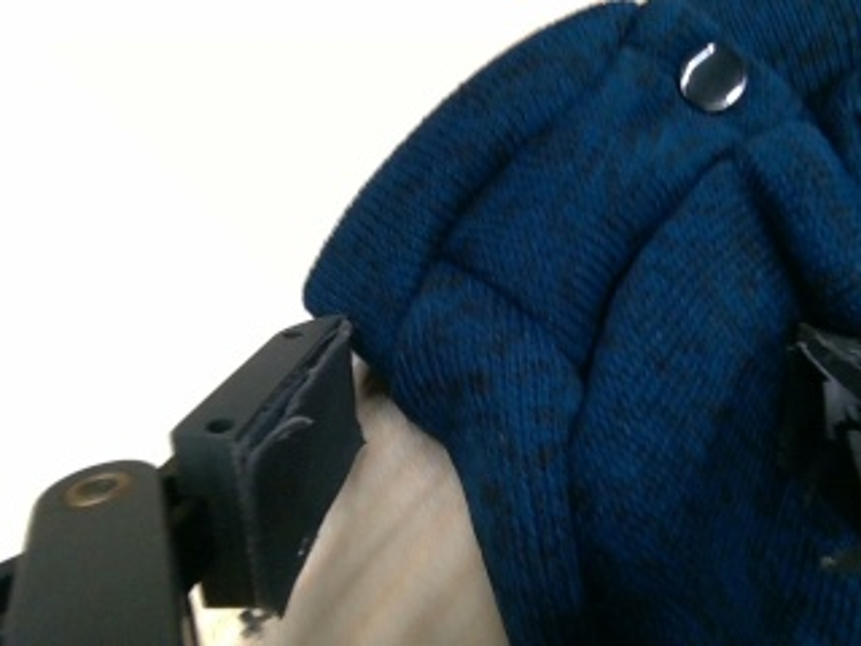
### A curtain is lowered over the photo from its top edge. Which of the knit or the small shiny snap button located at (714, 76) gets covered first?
The small shiny snap button.

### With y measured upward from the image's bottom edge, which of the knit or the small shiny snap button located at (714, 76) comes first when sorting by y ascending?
The knit.

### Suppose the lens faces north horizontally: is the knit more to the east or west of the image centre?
East.

